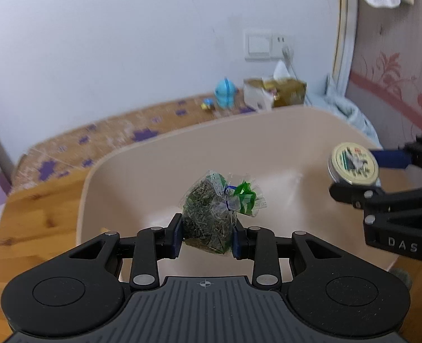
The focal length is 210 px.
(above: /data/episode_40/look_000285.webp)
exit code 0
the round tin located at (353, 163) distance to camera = 15.5 centimeters
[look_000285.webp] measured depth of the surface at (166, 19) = 39.3 centimeters
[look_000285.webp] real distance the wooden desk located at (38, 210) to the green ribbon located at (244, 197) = 38.2 centimeters
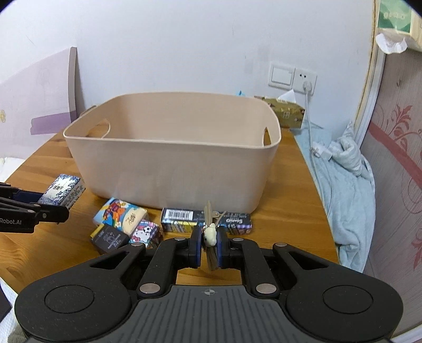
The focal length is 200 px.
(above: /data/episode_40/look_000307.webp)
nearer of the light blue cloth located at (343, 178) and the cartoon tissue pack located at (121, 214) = The cartoon tissue pack
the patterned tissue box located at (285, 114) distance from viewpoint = 50.1 centimeters
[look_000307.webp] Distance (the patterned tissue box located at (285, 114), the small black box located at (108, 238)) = 51.7 centimeters
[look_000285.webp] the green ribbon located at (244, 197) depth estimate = 12.5 centimeters
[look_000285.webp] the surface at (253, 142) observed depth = 25.8 centimeters
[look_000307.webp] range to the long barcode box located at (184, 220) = 23.8 centimeters
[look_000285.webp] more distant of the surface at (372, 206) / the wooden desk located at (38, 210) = The wooden desk located at (38, 210)
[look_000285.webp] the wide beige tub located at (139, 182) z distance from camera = 23.3 centimeters
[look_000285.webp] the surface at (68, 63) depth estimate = 37.1 centimeters
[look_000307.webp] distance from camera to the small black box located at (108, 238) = 20.0 centimeters
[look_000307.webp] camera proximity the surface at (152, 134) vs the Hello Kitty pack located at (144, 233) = The Hello Kitty pack located at (144, 233)
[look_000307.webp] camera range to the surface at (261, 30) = 48.5 centimeters
